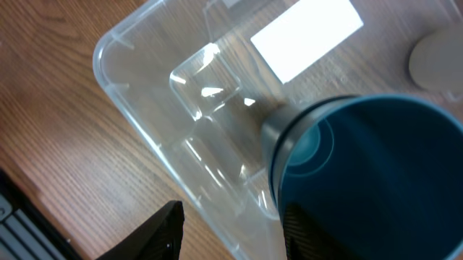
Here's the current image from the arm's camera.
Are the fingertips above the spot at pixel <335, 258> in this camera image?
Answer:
Yes
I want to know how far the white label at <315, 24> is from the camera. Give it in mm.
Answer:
288 millimetres
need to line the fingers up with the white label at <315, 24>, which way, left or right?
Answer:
Right
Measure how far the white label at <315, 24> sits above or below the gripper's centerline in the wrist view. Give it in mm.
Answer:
69 millimetres up
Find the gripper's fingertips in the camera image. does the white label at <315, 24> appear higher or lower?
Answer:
Higher
